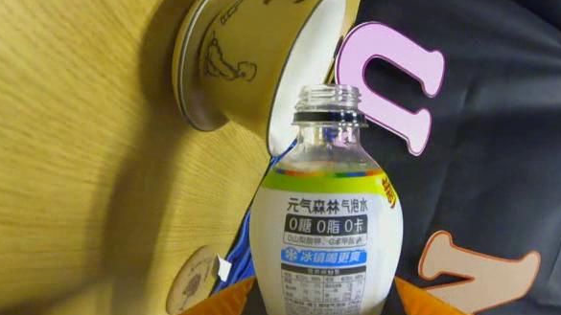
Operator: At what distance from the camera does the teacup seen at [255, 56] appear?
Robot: Somewhere near 0.085 meters.
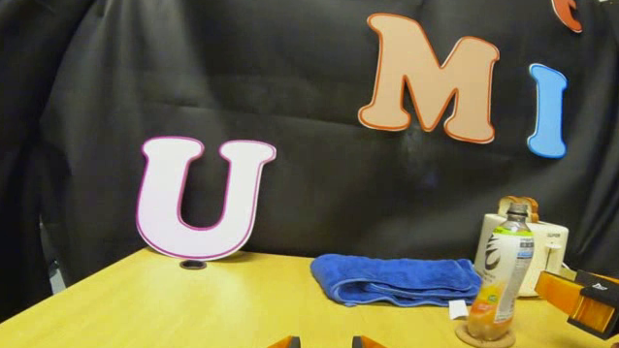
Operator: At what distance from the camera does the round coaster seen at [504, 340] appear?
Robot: Somewhere near 0.281 meters.
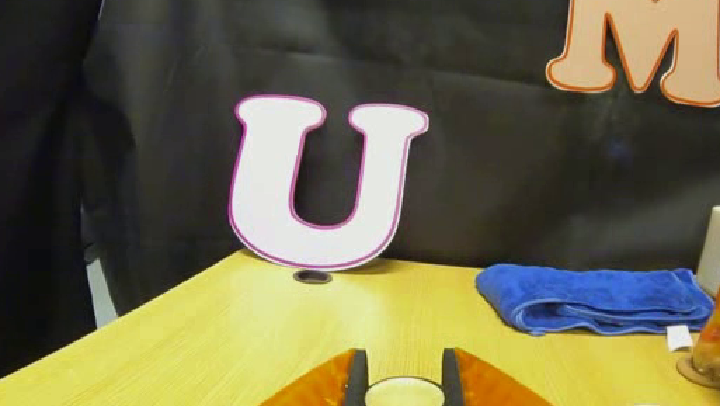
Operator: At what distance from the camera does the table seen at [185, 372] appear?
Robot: Somewhere near 0.326 meters.
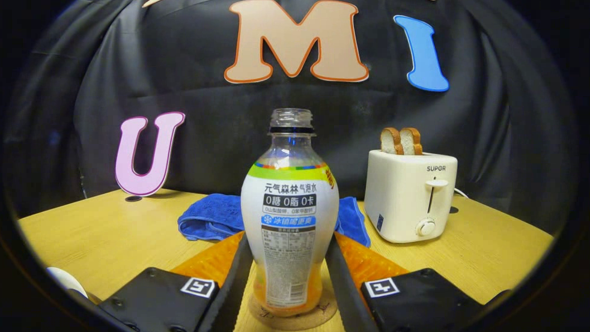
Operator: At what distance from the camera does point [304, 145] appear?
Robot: Somewhere near 0.113 meters.
